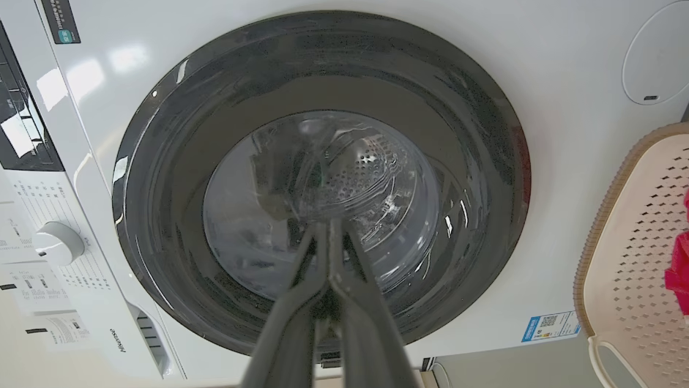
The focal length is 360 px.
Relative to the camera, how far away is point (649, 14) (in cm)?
33.1

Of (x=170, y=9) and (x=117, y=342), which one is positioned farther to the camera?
(x=117, y=342)

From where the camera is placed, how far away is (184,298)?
0.466 meters

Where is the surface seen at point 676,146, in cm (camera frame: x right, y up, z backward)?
(29.1, 4.2, -31.7)

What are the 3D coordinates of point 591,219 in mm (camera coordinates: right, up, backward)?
(303, -31, -455)

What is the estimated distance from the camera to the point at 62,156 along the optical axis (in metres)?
0.375

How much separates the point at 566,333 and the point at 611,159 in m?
0.314

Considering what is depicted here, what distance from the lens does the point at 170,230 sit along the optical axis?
40.7cm

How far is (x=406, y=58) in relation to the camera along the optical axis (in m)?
0.310

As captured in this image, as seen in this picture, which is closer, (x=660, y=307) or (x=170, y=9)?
(x=170, y=9)

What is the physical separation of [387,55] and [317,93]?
70 millimetres

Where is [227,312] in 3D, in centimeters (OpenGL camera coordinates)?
(-16.3, -16.6, -50.2)

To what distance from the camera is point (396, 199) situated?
46.9 cm

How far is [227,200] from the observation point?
0.424 metres

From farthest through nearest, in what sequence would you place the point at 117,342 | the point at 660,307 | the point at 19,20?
the point at 117,342
the point at 660,307
the point at 19,20

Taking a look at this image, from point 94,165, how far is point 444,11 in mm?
397

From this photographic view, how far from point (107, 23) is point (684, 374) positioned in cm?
64.2

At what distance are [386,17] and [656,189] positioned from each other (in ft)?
1.012

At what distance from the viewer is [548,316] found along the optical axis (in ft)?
1.838

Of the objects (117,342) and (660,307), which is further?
(117,342)

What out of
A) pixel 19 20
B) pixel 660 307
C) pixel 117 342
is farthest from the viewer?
pixel 117 342

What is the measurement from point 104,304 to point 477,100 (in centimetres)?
55.8

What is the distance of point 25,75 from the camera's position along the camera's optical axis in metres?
0.322
